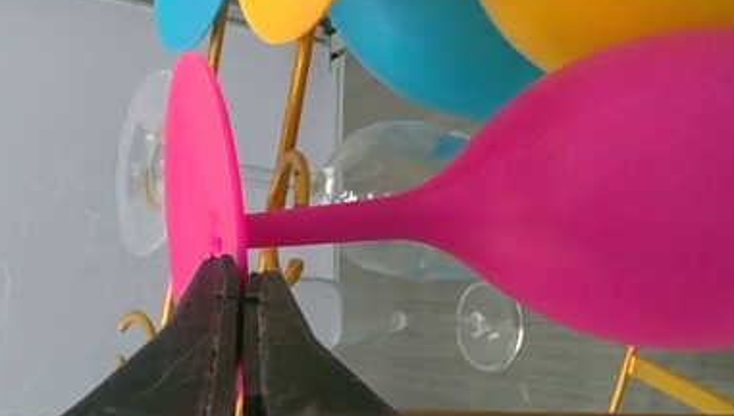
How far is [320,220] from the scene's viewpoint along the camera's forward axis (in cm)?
14.9

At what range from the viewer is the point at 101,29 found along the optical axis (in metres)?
0.782

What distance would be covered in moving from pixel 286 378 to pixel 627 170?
77 millimetres

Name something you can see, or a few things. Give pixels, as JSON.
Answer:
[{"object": "pink wine glass", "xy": [690, 182]}]

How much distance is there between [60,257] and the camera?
28.92 inches

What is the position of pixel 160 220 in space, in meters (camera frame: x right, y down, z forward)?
(-0.076, 0.004, 0.299)

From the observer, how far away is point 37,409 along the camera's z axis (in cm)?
70.7

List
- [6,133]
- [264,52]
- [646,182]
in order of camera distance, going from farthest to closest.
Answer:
[264,52]
[6,133]
[646,182]

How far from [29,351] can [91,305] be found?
0.069 metres

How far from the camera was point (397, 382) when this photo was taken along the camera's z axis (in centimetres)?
71.6

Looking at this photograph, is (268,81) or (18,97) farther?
(268,81)

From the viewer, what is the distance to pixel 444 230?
155 millimetres

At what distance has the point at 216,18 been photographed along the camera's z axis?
27.0cm

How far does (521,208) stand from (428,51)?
18.4 cm

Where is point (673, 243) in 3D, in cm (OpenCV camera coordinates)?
(5.0, 0.6, 14.5)

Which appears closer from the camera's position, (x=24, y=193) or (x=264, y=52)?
(x=24, y=193)

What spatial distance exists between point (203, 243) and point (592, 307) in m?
0.070

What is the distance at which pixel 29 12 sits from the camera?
2.437ft
